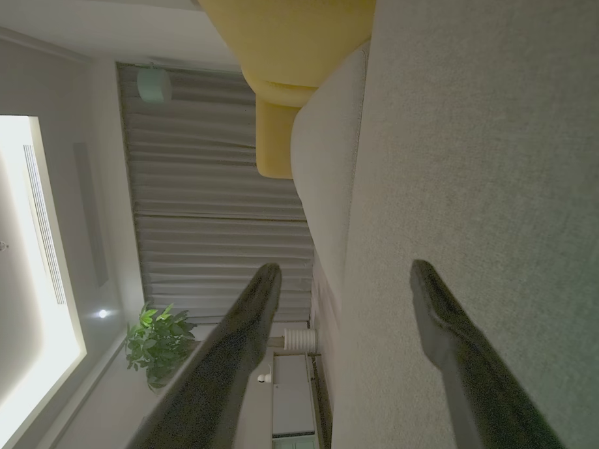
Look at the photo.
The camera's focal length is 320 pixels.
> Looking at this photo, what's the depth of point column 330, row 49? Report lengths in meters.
0.754m
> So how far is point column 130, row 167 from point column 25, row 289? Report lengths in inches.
62.4in
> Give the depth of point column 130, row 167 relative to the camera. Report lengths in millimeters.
3810mm
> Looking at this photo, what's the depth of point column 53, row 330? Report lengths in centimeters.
307.9cm
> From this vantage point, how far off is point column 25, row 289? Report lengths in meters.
2.792m
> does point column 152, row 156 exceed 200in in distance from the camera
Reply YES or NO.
NO
